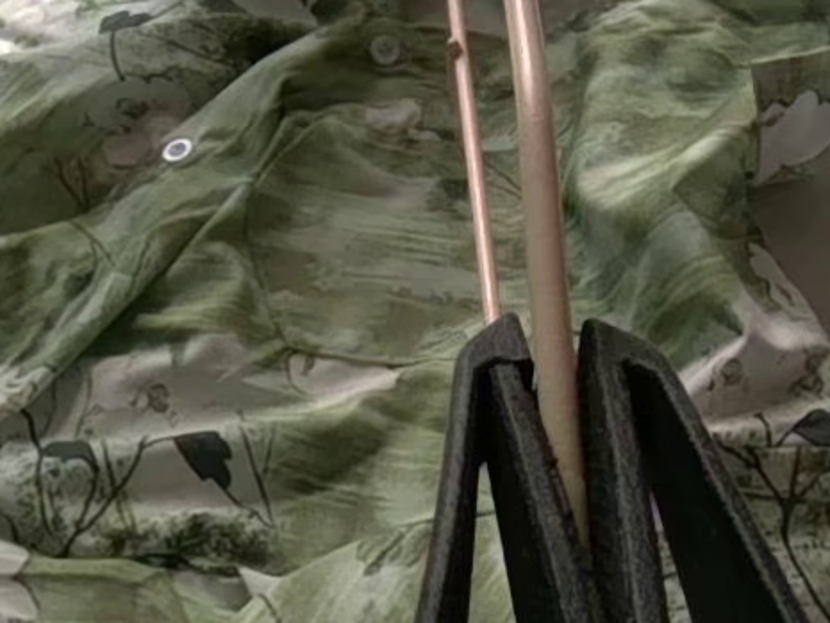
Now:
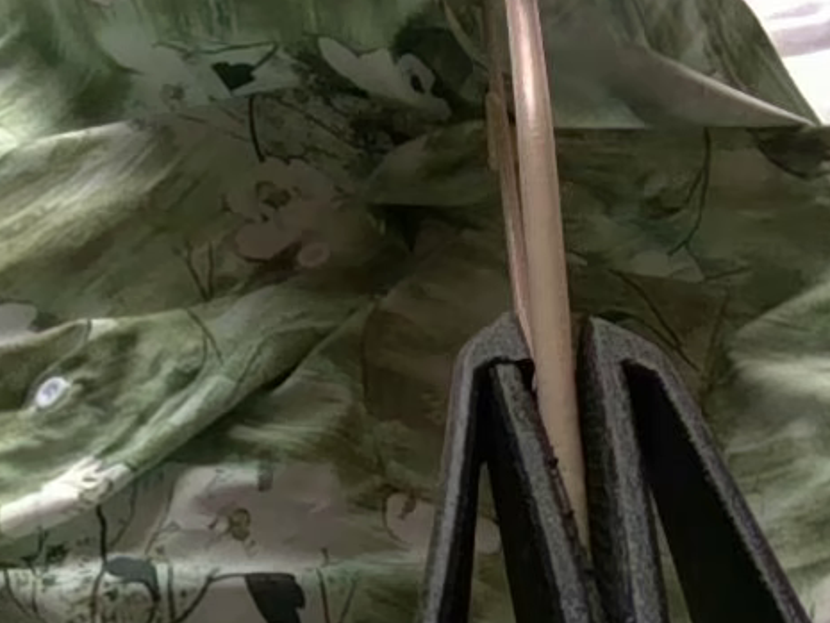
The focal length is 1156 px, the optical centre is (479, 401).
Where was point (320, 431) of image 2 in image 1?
[217, 306]
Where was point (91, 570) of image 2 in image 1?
[29, 456]
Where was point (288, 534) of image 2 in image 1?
[204, 400]
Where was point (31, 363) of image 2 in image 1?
out of view
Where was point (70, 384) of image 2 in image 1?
out of view
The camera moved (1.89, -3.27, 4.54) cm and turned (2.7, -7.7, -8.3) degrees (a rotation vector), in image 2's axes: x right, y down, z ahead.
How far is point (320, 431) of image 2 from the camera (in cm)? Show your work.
Match in image 1: (217, 306)
Lens distortion: small
Corrected for the turn = (217, 306) rotated by (-2.7, 7.7, 8.3) degrees = (389, 337)
Parallax in y = 337 − 431 = -94 px
Pixels from centre = 337 − 401 = -64 px
Depth = (focal length × move down − pixels from centre × move ahead) ÷ parallax = (1156 × (-3.27) − (-64) × 4.54) ÷ (-94) = (-3780.12 − (-290.56)) ÷ (-94) = -3489.56 ÷ (-94) = 37.1 cm
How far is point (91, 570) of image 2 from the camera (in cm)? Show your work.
Match in image 1: (29, 456)
Lens distortion: small
Corrected for the turn = (29, 456) rotated by (-2.7, 7.7, 8.3) degrees = (192, 455)
Parallax in y = 455 − 570 = -115 px
Pixels from centre = 455 − 401 = 54 px
Depth = (focal length × move down − pixels from centre × move ahead) ÷ parallax = (1156 × (-3.27) − 54 × 4.54) ÷ (-115) = (-3780.12 − 245.16) ÷ (-115) = -4025.28 ÷ (-115) = 35.0 cm
